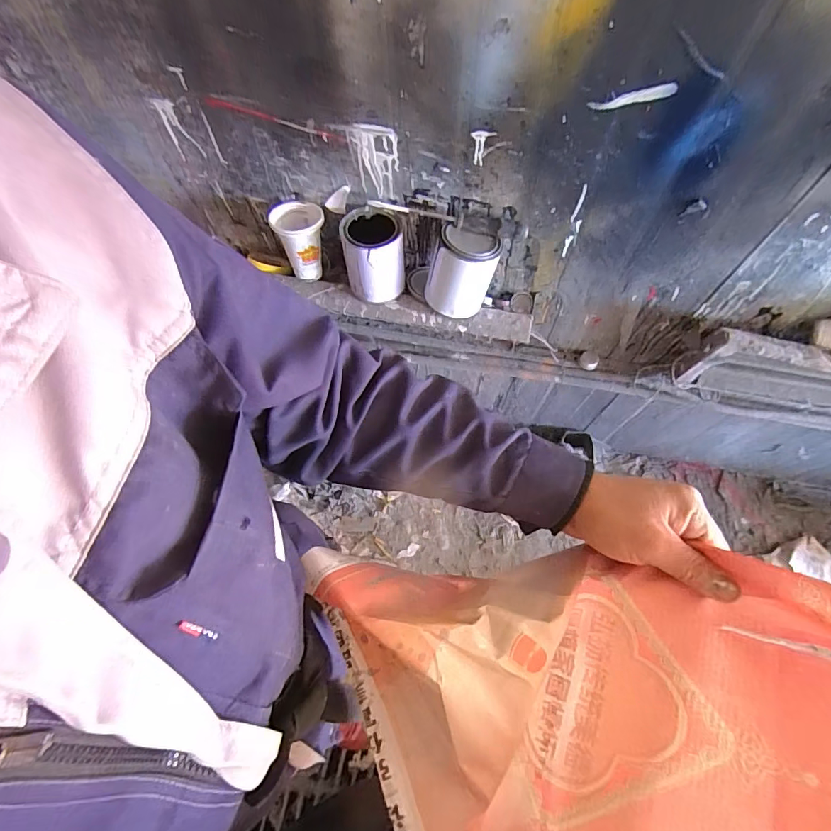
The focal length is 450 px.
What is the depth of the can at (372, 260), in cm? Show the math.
Edge pixels: (366, 206), (383, 303)
Real size ≈ 18.0 cm
Apparent size = √((383 − 366)² + (303 − 206)²) = 98 px
Distance from the camera = focal length × real size / apparent size = 450 × 18.0 / 98 = 82.7 cm
